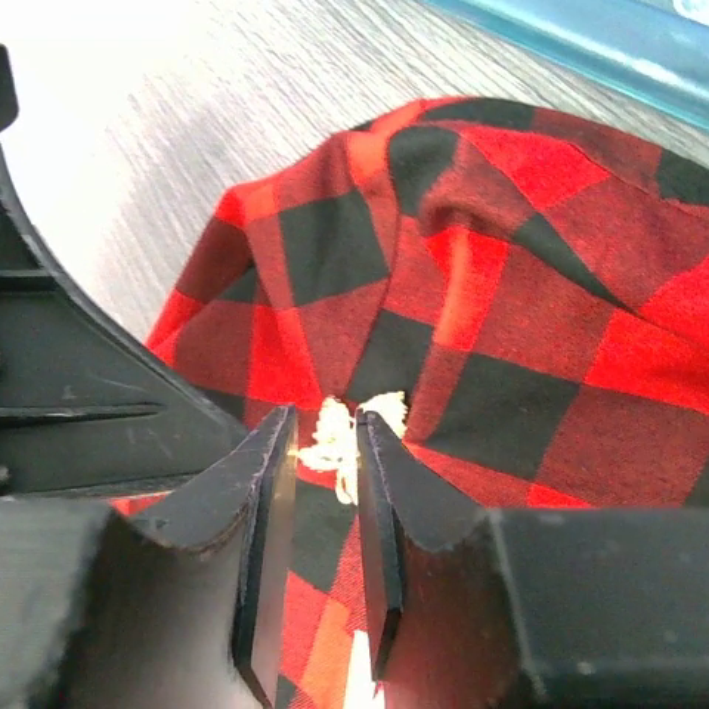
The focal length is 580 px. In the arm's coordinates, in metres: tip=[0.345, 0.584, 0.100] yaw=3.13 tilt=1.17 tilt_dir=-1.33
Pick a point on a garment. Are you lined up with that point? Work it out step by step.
Garment: at (585, 398)
Spot straight below the gripper: (415, 440)
Offset right in the image ≈ 0.055 m
Offset up in the image ≈ 0.011 m
Image right, in the arm's axes = (cos(yaw), sin(yaw)) = (cos(3.13), sin(3.13)) = (-1.000, 0.012)
Image up, in the arm's axes = (-sin(yaw), cos(yaw)) = (-0.012, -1.000)
Move = offset right × image right + offset up × image up = 0.055 × (-1.000, 0.012) + 0.011 × (-0.012, -1.000) = (-0.055, -0.010) m
New position = tip + move = (0.345, 0.584) + (-0.055, -0.010) = (0.290, 0.574) m
Length of the move = √((-0.055)² + (-0.010)²) = 0.056 m
Lined up (within 0.02 m)? 0.056 ≥ 0.02, so no
